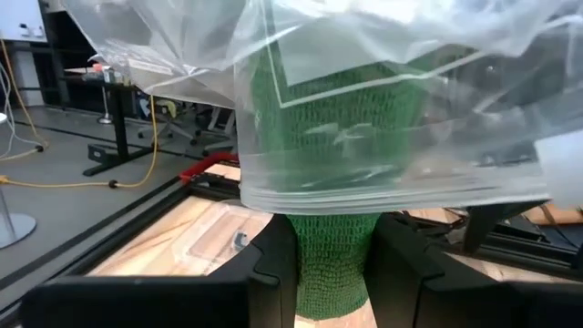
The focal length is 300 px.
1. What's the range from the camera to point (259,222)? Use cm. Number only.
54.5
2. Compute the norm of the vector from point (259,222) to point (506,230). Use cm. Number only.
46.6
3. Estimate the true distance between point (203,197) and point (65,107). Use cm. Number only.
446.9
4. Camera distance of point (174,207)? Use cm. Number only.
57.4
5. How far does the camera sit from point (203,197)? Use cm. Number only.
61.6
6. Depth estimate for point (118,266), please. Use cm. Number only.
41.7
